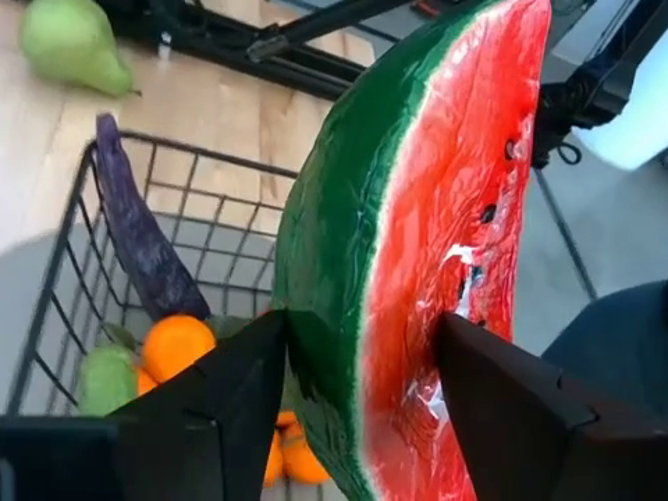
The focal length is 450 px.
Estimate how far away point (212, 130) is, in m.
0.492
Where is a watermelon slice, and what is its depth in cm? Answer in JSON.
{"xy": [416, 209], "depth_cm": 8.8}
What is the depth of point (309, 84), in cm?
58.6
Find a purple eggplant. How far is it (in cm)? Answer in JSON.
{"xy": [139, 224], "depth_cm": 28.4}
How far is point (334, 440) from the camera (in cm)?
9.4
